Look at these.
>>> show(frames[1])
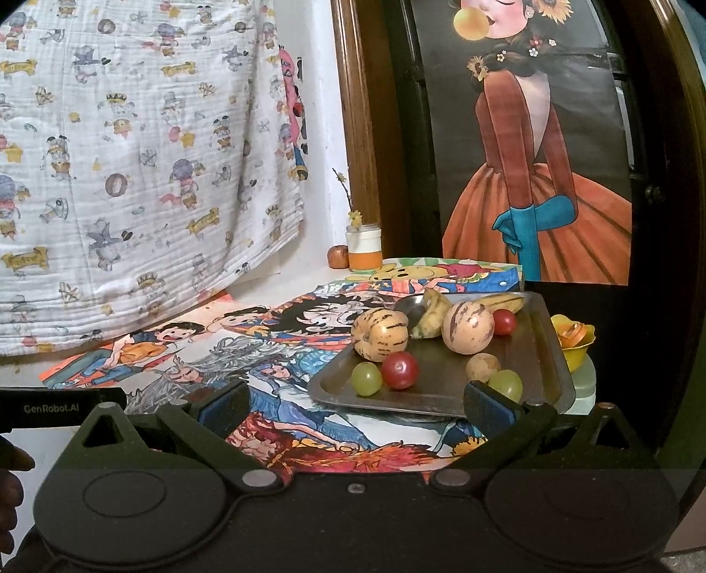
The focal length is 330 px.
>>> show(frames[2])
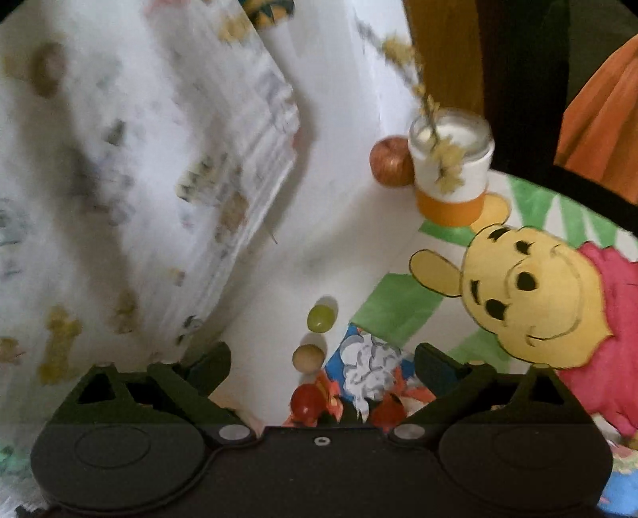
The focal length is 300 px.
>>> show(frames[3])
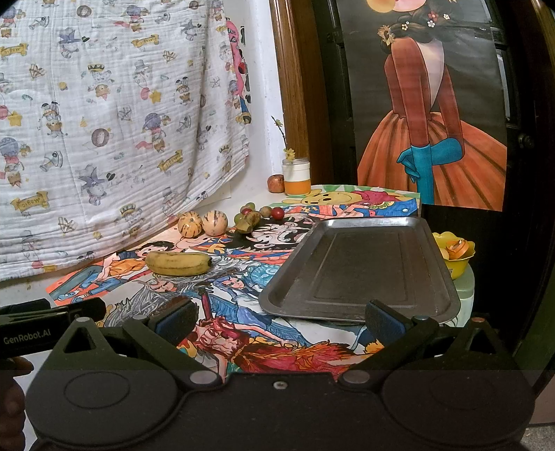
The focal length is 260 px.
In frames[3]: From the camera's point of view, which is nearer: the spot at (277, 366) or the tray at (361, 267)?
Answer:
Looks like the spot at (277, 366).
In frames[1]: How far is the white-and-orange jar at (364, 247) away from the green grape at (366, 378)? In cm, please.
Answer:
Around 52.1 cm, point to point.
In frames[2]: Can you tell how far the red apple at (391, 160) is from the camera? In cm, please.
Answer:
31.8 cm or so.
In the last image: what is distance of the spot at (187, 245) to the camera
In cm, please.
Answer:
47.1 cm, roughly.
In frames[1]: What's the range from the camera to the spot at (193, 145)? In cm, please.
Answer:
The spot at (193, 145) sits about 45.3 cm away.
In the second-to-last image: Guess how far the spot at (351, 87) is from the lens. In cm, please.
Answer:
Maybe 29.8 cm.
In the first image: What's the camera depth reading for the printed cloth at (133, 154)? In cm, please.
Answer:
Estimated at 36.2 cm.
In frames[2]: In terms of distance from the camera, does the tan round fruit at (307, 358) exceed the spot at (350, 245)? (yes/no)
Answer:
No.
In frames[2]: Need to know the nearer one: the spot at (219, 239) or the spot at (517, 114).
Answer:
The spot at (219, 239), by the look of it.
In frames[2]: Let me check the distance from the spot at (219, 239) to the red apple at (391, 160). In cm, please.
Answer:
Best guess: 21.0 cm.
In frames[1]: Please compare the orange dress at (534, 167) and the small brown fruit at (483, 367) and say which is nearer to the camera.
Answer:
The small brown fruit is nearer the lens.
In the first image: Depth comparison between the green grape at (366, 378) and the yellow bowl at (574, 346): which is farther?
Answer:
The yellow bowl is the more distant one.
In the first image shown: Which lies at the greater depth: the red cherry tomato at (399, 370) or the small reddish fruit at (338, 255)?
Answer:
The small reddish fruit, by depth.
